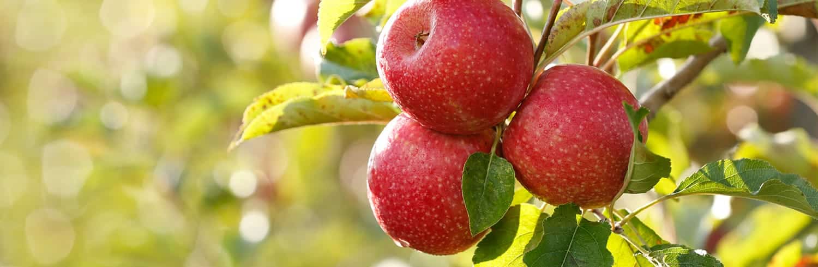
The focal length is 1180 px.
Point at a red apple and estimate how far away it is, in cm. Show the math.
Position in the image: (572, 136)
Opposite edges: (559, 203), (588, 66)
Size in pixels = sqrt((588 - 559)^2 + (203 - 66)^2) = 140 px
True size: about 6.5 cm
Depth = focal length * true size / size in pixels = 1180 * 6.5 / 140 = 54.8 cm
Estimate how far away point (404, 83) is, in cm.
54.7
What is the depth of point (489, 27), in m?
0.54
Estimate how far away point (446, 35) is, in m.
0.54
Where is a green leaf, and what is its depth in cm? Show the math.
Position in the image: (309, 110)
Opposite edges: (244, 117), (392, 104)
Size in pixels = sqrt((392 - 244)^2 + (117 - 104)^2) = 149 px
True size: about 8.0 cm
Depth = focal length * true size / size in pixels = 1180 * 8.0 / 149 = 63.4 cm
